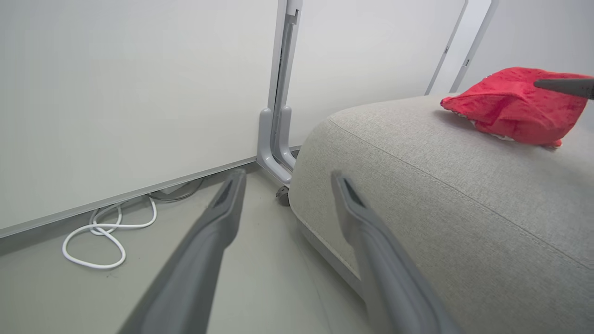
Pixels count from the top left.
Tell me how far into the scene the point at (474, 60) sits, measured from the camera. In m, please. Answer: 1.157 metres
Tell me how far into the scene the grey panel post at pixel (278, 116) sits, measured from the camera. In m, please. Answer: 0.721 metres
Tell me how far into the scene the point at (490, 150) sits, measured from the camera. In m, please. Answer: 0.318 metres
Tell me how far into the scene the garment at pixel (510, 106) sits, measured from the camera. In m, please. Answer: 0.313 metres
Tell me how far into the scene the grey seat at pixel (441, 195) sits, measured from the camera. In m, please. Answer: 0.277 metres
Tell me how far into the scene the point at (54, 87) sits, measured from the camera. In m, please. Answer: 0.359 metres
